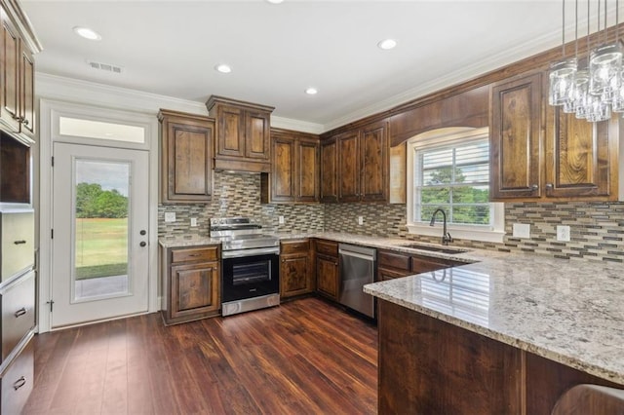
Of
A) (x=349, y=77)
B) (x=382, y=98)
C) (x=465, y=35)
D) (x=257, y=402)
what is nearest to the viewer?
(x=257, y=402)

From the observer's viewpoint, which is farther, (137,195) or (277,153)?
(277,153)

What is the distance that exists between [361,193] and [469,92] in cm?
170

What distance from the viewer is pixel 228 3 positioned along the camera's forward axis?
2016 mm

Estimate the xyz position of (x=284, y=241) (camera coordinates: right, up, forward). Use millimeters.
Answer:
(-380, -460, 4074)

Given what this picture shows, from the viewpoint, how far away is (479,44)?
8.24 feet

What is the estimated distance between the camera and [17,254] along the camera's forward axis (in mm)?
1762

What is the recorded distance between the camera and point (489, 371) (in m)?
1.10

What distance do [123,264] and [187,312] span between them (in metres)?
1.01

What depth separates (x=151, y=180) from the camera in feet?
12.2

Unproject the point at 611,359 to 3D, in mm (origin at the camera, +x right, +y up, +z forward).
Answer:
(789, -402, 785)

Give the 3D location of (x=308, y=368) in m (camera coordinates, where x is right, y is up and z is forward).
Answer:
(-0.03, -1.32, 2.44)

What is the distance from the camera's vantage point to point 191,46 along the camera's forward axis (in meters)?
2.55

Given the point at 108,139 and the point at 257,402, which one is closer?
the point at 257,402

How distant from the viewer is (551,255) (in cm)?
244

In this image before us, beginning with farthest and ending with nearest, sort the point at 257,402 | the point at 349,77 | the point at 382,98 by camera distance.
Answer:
the point at 382,98 → the point at 349,77 → the point at 257,402

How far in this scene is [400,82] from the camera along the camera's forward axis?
3299mm

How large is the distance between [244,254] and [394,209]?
79.0 inches

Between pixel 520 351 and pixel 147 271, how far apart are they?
3.86 meters

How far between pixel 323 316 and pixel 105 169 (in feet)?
10.2

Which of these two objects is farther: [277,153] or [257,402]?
[277,153]

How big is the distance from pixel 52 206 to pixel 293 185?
9.45 ft

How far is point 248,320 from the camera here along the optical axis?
3.44m
